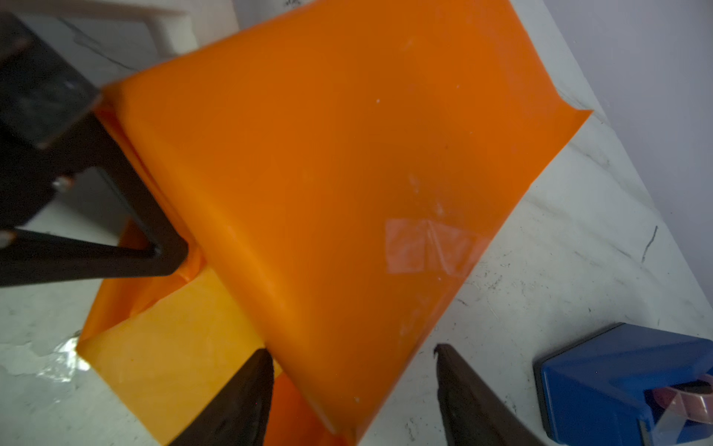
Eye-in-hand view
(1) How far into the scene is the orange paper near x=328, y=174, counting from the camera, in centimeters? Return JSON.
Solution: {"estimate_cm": 8.8}
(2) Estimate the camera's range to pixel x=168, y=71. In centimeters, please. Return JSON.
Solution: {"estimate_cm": 7.5}
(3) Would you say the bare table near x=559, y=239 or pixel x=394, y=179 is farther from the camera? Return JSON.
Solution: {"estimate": "bare table near x=559, y=239"}
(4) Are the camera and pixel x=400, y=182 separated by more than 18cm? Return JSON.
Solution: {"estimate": false}
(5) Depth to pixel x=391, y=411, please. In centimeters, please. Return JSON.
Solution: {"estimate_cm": 17.3}
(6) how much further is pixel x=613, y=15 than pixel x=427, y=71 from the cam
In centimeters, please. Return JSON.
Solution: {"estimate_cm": 17.9}
